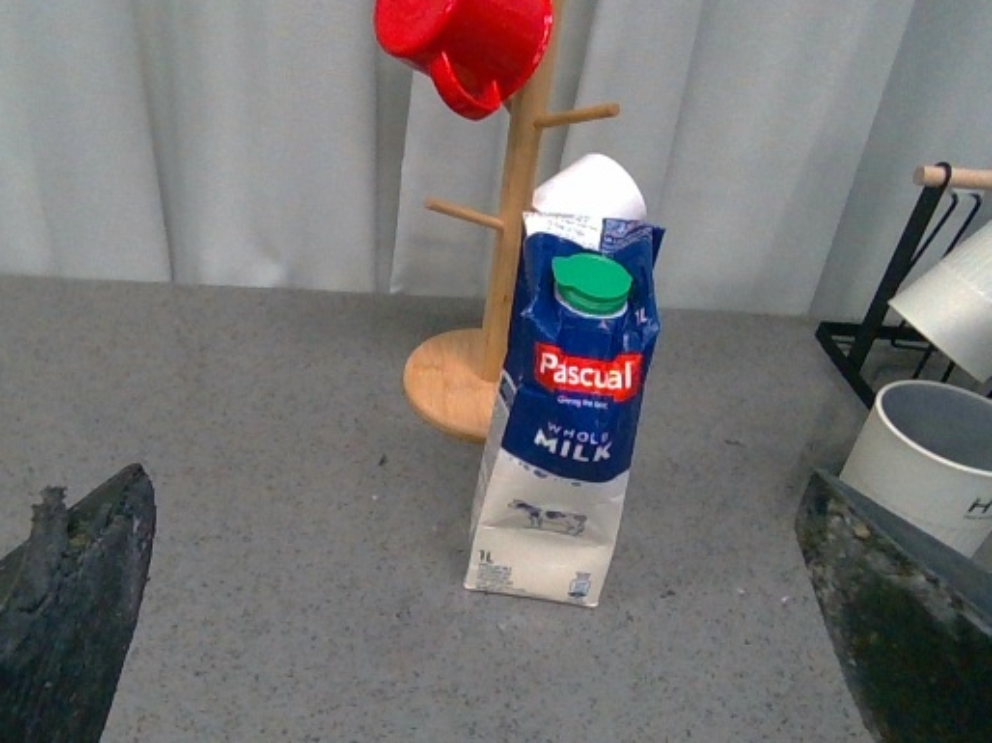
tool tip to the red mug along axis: 0.33 m.
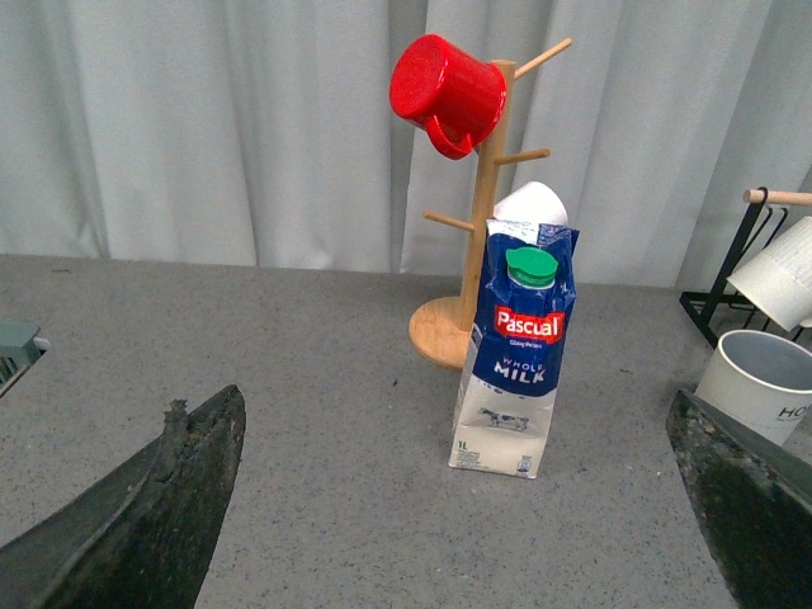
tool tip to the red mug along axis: 0.33 m.
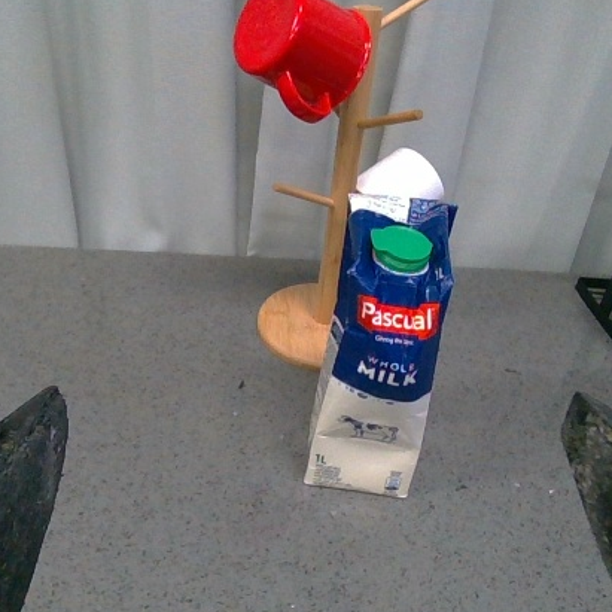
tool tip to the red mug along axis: 0.33 m.
